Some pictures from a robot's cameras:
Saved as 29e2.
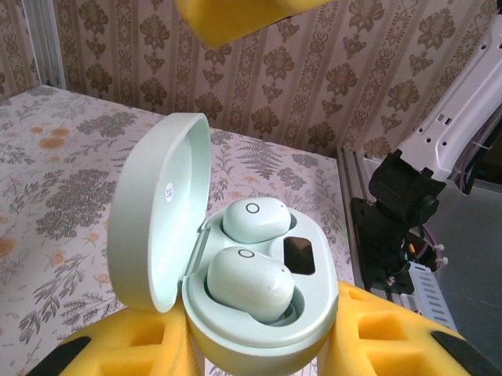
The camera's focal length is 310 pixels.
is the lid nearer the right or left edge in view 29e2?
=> Left.
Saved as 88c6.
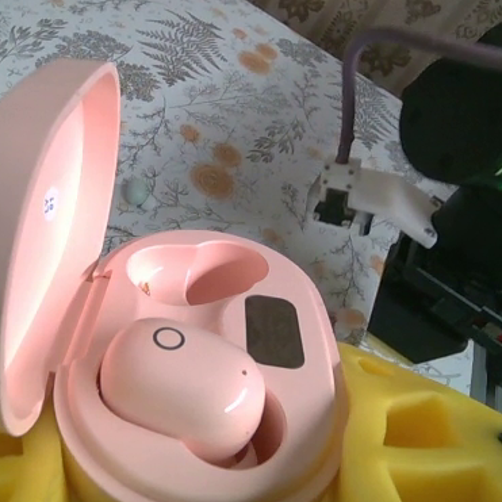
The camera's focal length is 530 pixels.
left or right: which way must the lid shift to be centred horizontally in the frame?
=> Right.
